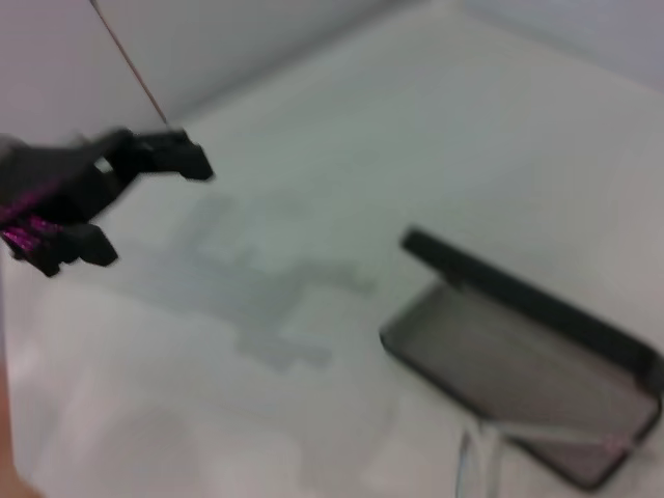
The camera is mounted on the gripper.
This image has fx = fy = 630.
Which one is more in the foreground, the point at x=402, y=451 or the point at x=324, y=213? The point at x=402, y=451.
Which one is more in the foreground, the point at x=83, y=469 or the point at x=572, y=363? The point at x=572, y=363.
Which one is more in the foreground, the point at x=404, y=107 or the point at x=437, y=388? The point at x=437, y=388.
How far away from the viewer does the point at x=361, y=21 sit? Around 32.1 inches.
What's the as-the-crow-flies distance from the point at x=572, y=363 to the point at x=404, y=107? Around 14.1 inches.
